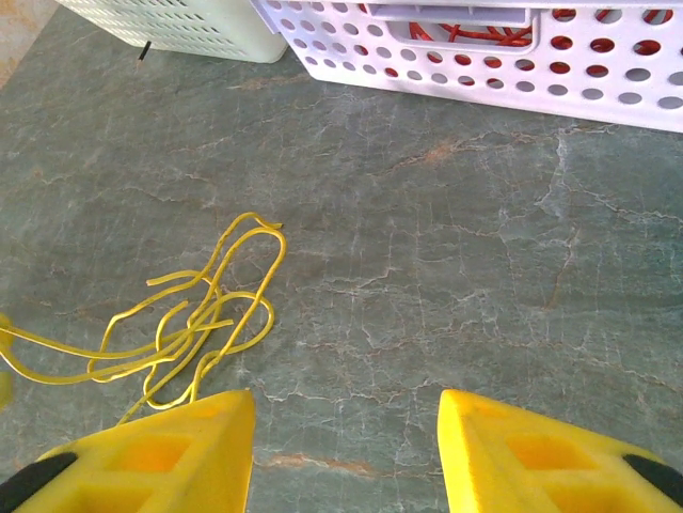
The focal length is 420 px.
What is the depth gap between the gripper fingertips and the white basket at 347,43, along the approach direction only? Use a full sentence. Along the gripper's pointing direction, the white basket at 347,43 lies ahead of the fingertips by 7.4 in.
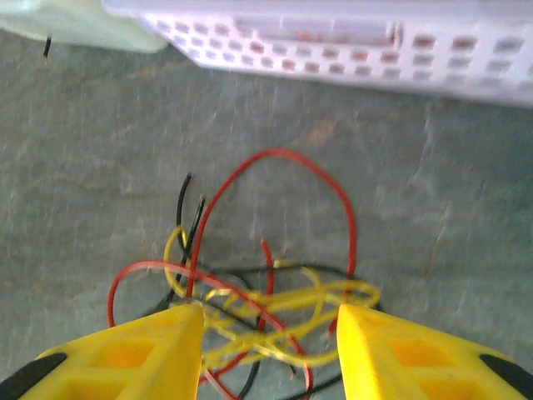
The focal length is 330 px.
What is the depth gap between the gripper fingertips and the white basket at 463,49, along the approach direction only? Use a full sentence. Along the gripper's pointing direction, the white basket at 463,49 lies ahead of the fingertips by 2.9 in.
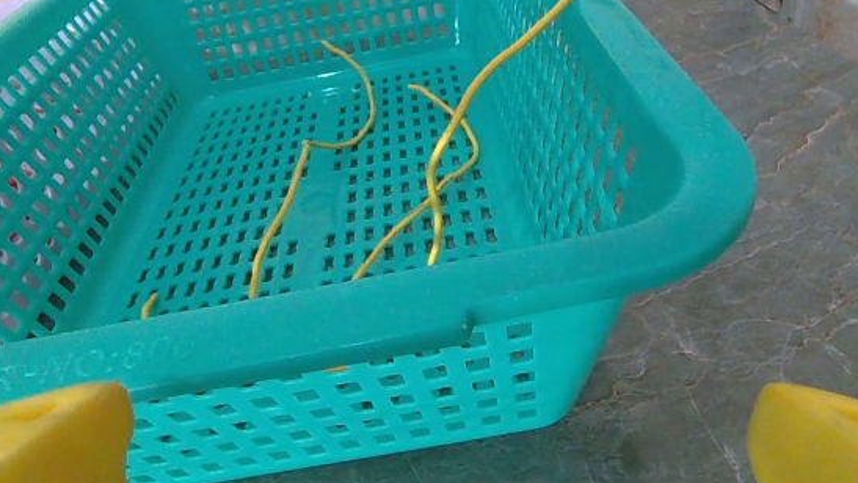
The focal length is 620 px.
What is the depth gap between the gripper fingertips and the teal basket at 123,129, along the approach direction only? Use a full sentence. Along the gripper's pointing direction, the teal basket at 123,129 lies ahead of the fingertips by 9.7 in.
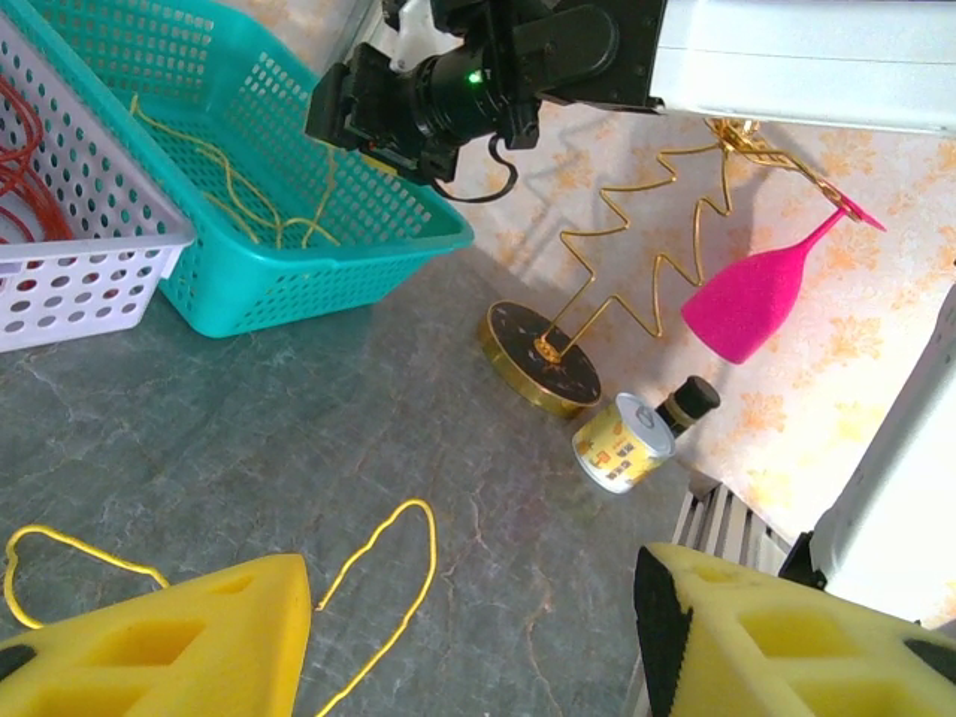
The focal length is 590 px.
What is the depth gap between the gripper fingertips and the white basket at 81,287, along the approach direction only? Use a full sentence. Along the gripper's pointing direction, the white basket at 81,287 lies ahead of the fingertips by 8.5 in.
